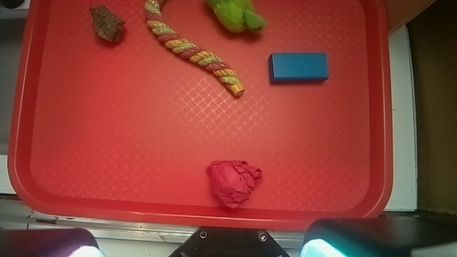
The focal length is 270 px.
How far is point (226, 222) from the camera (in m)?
0.273
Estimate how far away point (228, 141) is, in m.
0.292
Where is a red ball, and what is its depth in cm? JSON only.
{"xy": [233, 183], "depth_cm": 25.4}
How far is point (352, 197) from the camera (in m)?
0.284
